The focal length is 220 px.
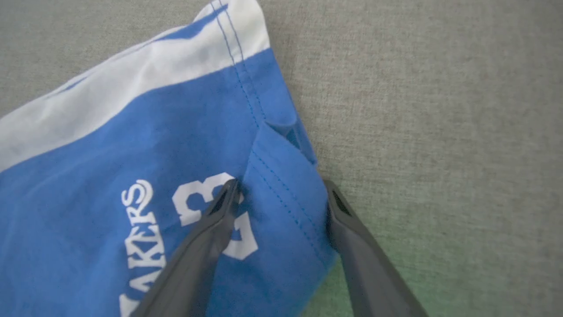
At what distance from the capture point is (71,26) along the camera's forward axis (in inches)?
5.80

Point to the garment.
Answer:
(131, 154)

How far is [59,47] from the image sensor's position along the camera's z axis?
0.145m

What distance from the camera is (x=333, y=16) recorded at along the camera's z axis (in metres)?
0.120

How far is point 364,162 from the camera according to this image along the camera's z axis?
0.095m

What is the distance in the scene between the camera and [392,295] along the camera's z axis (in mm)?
58

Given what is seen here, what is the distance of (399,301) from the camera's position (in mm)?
56

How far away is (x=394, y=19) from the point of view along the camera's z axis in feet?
0.372
